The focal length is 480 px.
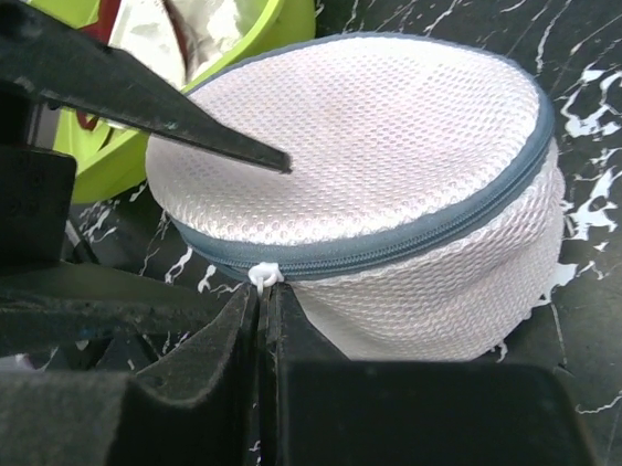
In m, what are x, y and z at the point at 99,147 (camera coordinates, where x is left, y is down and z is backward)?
(0.228, -0.092, -0.505)

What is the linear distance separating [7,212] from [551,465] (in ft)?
0.51

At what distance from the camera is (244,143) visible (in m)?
0.14

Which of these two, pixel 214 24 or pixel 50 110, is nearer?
pixel 50 110

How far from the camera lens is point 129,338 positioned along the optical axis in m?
0.41

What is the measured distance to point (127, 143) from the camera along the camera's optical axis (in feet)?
1.18

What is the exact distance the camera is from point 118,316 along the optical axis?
0.13m

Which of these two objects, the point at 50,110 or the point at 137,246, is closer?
the point at 50,110

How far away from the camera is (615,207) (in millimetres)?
250

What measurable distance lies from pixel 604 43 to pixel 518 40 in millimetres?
46

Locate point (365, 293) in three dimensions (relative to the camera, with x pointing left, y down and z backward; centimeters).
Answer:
(-1.7, 1.9, -15.3)

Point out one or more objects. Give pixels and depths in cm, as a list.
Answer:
- laundry bag (372, 155): 16.5 cm

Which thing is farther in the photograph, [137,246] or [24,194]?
[137,246]

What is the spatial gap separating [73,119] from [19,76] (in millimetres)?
484

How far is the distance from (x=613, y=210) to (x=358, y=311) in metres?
0.17

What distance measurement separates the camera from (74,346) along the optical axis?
0.45m

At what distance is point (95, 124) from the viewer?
1.690ft

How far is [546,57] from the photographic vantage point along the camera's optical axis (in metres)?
0.28
